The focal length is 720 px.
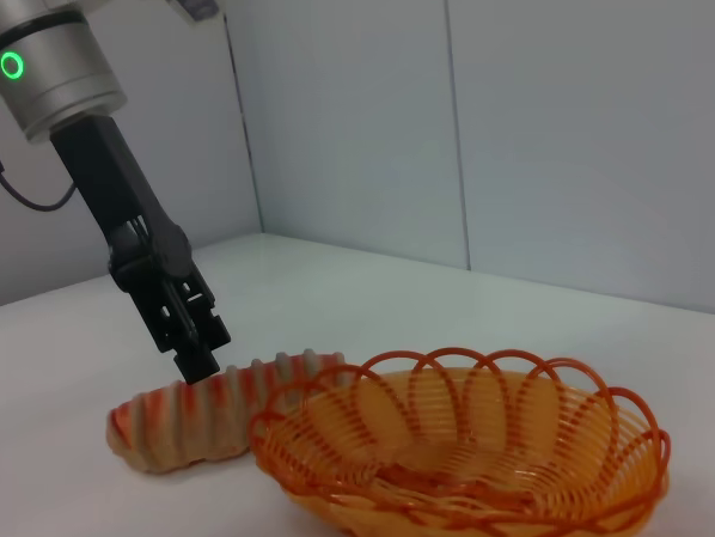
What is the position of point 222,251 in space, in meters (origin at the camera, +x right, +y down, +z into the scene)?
(-0.173, -0.022, 0.936)

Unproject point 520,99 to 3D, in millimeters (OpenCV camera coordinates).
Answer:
(134, -138, 595)

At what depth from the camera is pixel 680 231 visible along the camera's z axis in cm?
51.5

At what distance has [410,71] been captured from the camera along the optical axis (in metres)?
0.692

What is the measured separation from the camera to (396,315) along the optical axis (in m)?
0.610

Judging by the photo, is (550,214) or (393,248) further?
(393,248)

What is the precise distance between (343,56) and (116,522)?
544mm

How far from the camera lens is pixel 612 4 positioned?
508mm

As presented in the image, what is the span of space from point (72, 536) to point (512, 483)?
219mm

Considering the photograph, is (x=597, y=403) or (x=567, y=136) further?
(x=567, y=136)

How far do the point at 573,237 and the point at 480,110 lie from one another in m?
0.139

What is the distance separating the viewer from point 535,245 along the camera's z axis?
0.626 metres

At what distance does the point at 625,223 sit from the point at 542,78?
0.131 metres

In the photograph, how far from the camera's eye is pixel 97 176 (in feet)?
1.167

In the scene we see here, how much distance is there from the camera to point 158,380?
1.782ft

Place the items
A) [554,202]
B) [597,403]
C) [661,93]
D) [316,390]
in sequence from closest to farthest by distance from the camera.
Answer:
[597,403]
[316,390]
[661,93]
[554,202]

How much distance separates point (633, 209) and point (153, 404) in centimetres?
36.6

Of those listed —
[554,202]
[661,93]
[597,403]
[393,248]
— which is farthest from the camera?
[393,248]

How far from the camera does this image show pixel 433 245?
2.416 feet

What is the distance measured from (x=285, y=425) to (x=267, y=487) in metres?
0.043

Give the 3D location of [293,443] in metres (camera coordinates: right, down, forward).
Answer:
(-0.032, 0.086, 0.358)

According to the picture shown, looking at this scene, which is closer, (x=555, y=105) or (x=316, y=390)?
(x=316, y=390)

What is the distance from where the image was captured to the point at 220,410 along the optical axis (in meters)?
0.409
